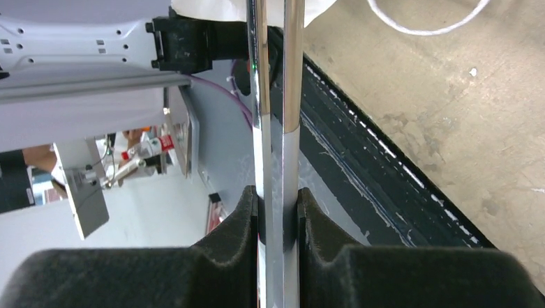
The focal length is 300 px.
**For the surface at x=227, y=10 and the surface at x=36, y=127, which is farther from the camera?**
The surface at x=36, y=127

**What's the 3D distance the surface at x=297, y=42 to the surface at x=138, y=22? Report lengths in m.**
About 0.364m

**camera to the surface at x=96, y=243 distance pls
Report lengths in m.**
About 2.609m

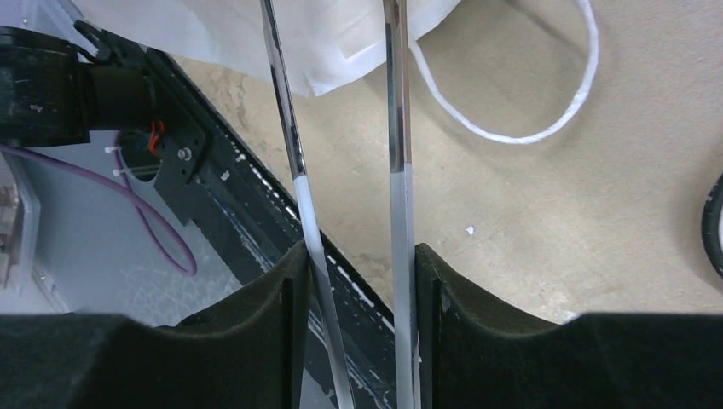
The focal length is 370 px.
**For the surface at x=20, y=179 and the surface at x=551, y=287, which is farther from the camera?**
The surface at x=20, y=179

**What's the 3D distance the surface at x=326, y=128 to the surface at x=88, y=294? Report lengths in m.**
About 0.538m

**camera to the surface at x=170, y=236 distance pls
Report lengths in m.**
About 0.420m

